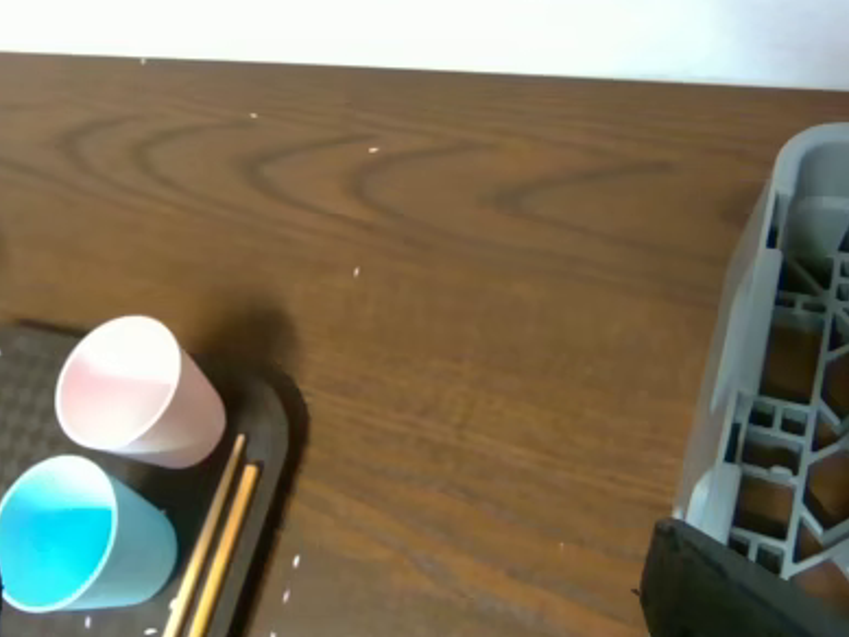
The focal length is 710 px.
How far do I shift left or right to line up with the pink cup @ (138, 391), in mm?

left by 112 millimeters

If the end effector travels 500 millimeters straight along where it's pointed, does it stop short of the pink cup @ (138, 391)?

nope

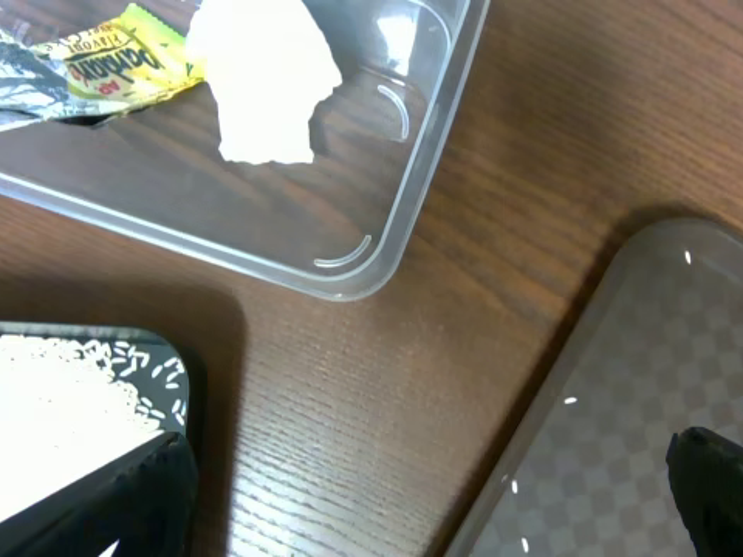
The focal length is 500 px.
How far do I shift left or right to line up with the yellow-green wrapper @ (113, 48), in mm?

left by 145 millimeters

If the end effector travels 100 millimeters straight along where it's pointed, does it stop short of the crumpled white napkin @ (263, 78)?

yep

